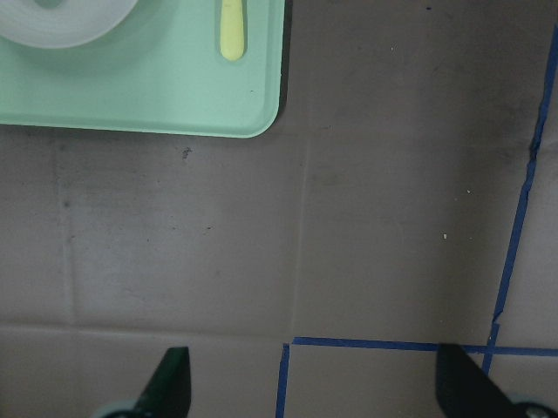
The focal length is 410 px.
Question: I want to know how far the surface at x=145, y=215 is from the camera. (in cm) Round it.
Answer: 42 centimetres

Question: the camera and the surface at x=471, y=138 less than 24 centimetres apart? Write 1 for yes and 0 for no.
Answer: 0

Question: Looking at this photo, what's the depth of the surface at x=289, y=194? (in cm) Round it.
Answer: 42 centimetres

Question: What is the direct line distance between the surface at x=372, y=344 and the surface at x=415, y=200? (in cm) Round it.
Answer: 17 centimetres

Question: Depth estimate for the surface at x=15, y=178, please. (in cm) Round it.
Answer: 41 centimetres

